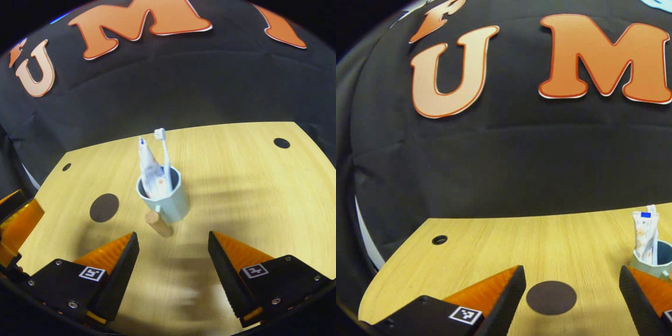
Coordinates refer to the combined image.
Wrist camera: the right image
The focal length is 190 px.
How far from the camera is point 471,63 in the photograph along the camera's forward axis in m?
0.449

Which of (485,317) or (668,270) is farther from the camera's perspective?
(668,270)

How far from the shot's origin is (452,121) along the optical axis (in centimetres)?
52.5

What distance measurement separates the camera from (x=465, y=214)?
64.8 cm

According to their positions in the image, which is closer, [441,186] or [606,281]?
[606,281]

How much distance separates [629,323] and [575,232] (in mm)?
332

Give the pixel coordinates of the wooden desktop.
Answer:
[561,236]

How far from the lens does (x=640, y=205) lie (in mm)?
500

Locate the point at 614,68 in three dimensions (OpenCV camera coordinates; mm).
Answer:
(248, -308, 362)

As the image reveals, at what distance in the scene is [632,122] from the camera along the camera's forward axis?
0.413 m

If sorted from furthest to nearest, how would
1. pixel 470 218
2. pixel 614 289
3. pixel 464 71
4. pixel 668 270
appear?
pixel 470 218
pixel 464 71
pixel 614 289
pixel 668 270

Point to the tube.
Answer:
[646, 236]

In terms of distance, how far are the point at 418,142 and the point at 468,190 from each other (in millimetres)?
248

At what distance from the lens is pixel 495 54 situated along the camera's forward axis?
428 mm

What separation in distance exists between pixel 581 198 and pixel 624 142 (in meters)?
0.238

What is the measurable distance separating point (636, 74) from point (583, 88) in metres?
0.158

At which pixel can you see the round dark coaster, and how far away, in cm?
(551, 297), 26.9 cm

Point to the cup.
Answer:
(662,256)

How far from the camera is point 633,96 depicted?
1.244 feet

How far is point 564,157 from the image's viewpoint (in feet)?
1.645

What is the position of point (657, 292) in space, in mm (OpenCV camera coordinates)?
(83, 86, 59)
